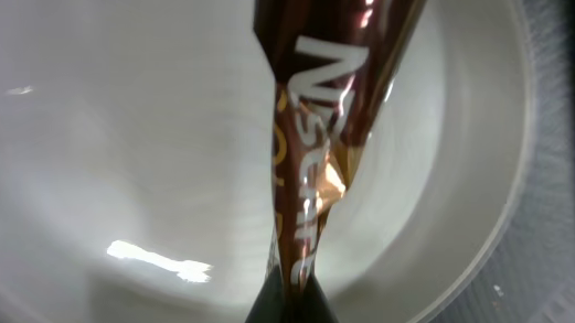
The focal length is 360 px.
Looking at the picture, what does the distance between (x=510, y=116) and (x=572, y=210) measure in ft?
0.178

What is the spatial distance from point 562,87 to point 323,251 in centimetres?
10.2

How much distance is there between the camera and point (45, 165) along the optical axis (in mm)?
122

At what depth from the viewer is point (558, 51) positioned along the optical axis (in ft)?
0.371

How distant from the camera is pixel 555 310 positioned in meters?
0.163

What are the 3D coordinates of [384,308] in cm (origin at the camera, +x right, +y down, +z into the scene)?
(3.7, 5.6, 13.7)

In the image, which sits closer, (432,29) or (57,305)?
(432,29)

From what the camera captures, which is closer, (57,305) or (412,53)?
(412,53)

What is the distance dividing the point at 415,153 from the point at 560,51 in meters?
0.057

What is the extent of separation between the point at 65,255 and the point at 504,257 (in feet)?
0.575

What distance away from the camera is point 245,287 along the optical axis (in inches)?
5.81

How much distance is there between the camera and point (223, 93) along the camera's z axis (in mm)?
114

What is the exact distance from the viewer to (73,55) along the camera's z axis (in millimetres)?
107

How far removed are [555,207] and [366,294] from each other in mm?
83

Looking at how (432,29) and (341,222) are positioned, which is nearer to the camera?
(432,29)

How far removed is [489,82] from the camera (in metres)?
0.115

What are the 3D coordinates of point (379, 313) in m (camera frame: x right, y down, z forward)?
(0.035, 0.059, 0.138)

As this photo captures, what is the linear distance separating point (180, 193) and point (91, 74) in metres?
0.048

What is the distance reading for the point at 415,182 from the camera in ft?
0.416

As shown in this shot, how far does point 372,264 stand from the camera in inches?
5.56

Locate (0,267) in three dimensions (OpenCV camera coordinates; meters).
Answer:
(-0.098, 0.036, 0.124)
